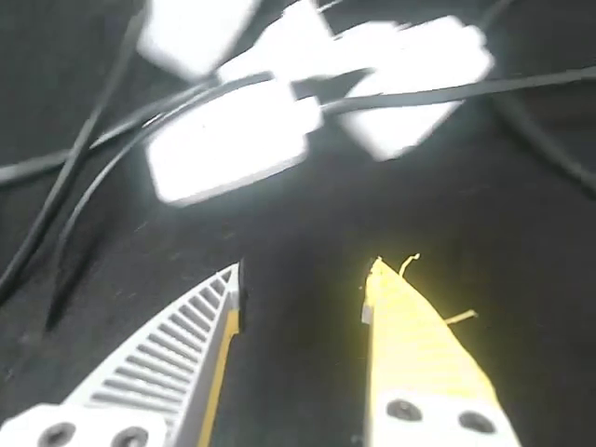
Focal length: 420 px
Of the point at x=303, y=215 and the point at x=216, y=288, the shallower in depth is the point at x=216, y=288.
Seen from the camera, the point at x=336, y=60 lies at a depth of 15.2 cm.
The camera's distance to the point at x=512, y=222 comes out to 17.7 cm.
